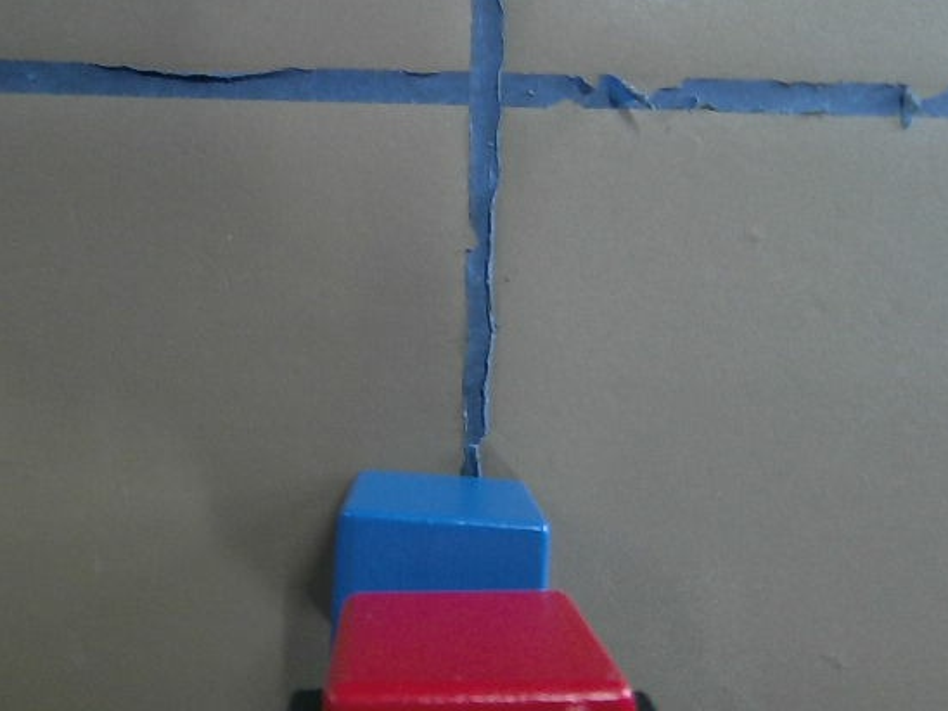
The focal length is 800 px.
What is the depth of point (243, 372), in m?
0.236
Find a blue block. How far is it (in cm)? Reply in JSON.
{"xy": [443, 530], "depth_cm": 18.4}
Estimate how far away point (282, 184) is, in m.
0.237
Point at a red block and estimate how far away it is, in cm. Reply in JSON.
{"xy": [478, 649], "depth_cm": 14.6}
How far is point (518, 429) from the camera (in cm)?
23.6
